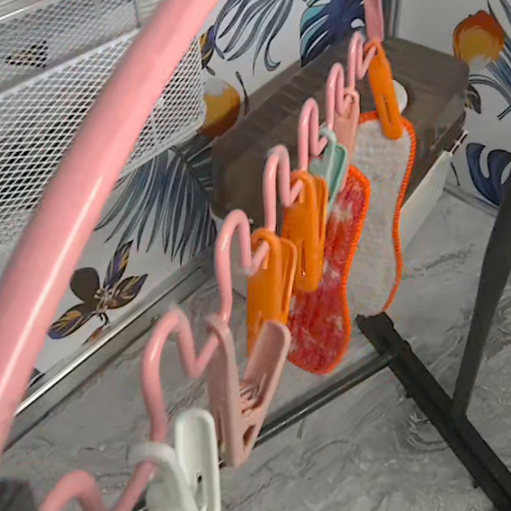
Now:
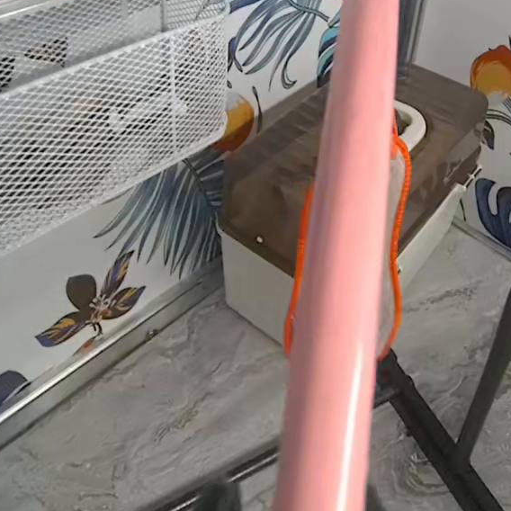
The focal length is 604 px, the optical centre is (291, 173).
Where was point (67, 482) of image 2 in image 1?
[84, 465]
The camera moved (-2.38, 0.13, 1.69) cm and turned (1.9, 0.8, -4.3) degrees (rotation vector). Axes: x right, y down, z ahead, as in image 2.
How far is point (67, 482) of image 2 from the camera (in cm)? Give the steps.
Match in image 1: (84, 465)
Lens distortion: small, but non-square pixels can throw off triangulation
Depth: about 57.3 cm
